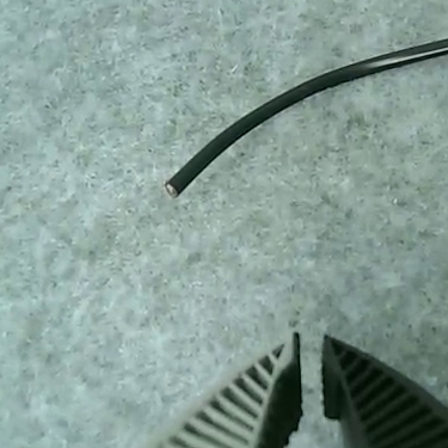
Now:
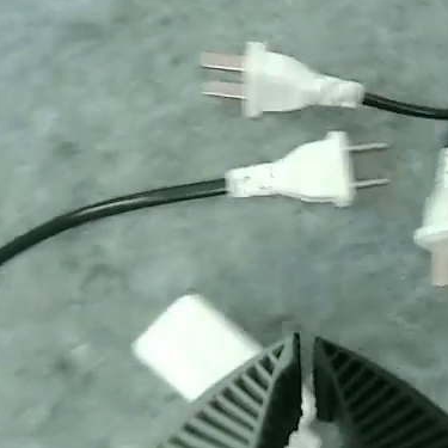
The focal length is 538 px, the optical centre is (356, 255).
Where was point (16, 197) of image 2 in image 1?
[276, 68]
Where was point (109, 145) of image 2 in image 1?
[355, 19]
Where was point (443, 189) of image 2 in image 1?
out of view
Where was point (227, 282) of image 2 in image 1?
out of view
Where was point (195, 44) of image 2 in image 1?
out of view
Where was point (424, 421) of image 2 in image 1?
on the gripper
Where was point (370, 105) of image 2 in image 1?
out of view
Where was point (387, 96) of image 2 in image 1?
out of view
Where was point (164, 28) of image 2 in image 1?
out of view
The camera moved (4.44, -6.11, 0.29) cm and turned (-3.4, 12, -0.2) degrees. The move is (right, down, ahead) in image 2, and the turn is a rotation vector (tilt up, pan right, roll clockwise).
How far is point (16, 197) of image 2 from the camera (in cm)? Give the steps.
In image 1: (276, 68)
Lens distortion: small
With the camera's turn undone = (276, 68) rotated by (3.4, -12, 0.2) degrees = (153, 19)
Shift in y = 19 − 197 = -178 px
Pixels from centre = 19 − 255 = -236 px
Depth = (focal length × move down − pixels from centre × move ahead) / shift = (538 × (-6.11) − (-236) × 0.29) / (-178) = (-3287.18 − (-68.44)) / (-178) = -3218.74 / (-178) = 18.1 cm
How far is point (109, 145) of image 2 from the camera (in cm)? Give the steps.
In image 1: (355, 19)
Lens distortion: small
With the camera's turn undone = (355, 19) rotated by (3.4, -12, 0.2) degrees = (240, -26)
Shift in y = -26 − 145 = -171 px
Pixels from centre = -26 − 255 = -281 px
Depth = (focal length × move down − pixels from centre × move ahead) / shift = (538 × (-6.11) − (-281) × 0.29) / (-171) = (-3287.18 − (-81.49)) / (-171) = -3205.69 / (-171) = 18.7 cm
